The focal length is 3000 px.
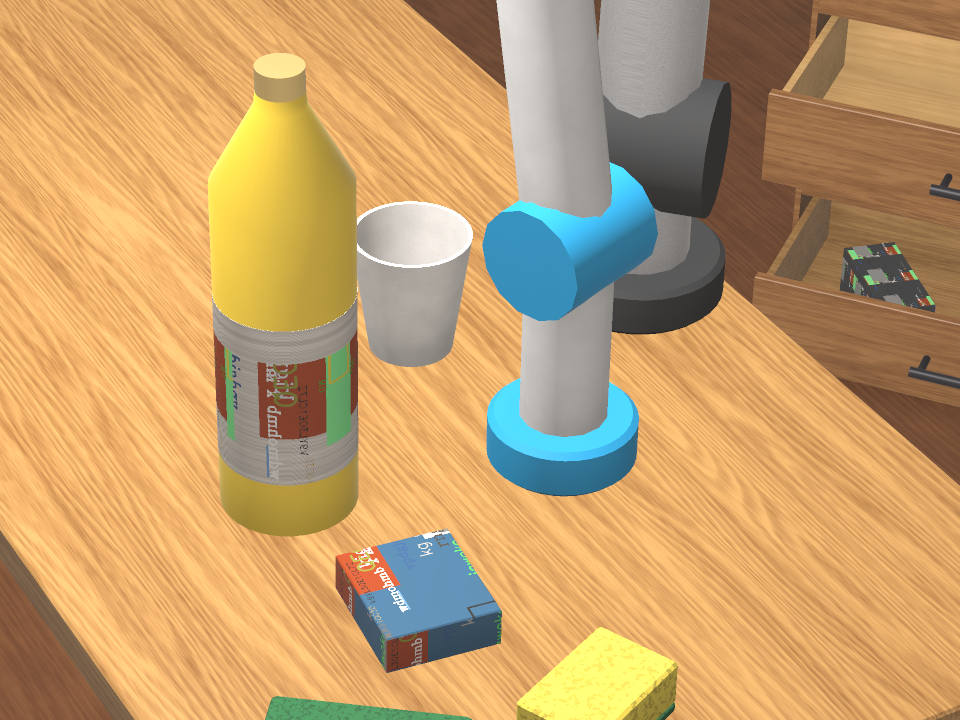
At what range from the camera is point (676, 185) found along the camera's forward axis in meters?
1.997

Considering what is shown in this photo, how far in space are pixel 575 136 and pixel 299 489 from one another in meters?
0.279

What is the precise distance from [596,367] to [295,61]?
293 mm

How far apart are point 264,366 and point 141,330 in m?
0.277

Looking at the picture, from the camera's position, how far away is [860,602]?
1829 millimetres

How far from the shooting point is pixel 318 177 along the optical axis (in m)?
1.743

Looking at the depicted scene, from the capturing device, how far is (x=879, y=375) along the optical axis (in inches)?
122.84

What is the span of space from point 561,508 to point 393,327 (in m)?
0.189

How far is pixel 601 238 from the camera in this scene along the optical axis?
5.965 ft

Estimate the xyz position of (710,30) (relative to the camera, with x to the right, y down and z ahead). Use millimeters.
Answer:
(290, -415, 3774)

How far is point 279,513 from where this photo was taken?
1.861 metres

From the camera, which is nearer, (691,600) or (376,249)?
(691,600)

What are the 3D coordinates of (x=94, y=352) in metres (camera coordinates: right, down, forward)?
(-0.261, -0.005, 2.032)

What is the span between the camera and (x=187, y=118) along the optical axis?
2289 millimetres

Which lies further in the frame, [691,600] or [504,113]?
[504,113]

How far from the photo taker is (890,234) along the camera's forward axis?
333.3cm

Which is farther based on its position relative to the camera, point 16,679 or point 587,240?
point 16,679

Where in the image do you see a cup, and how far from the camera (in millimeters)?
[411, 279], 1971 millimeters
